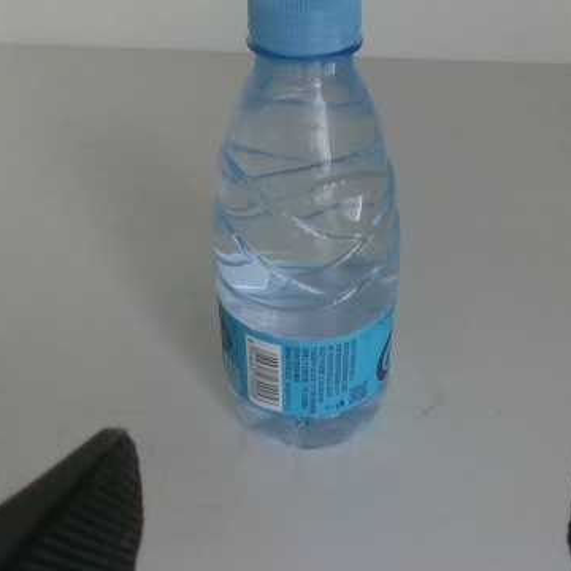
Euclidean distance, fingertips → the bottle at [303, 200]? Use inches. 4.4 inches
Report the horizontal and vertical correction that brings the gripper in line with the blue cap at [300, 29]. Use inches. 0.5 inches to the left, 2.7 inches up
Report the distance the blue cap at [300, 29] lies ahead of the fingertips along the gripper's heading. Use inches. 4.1 inches
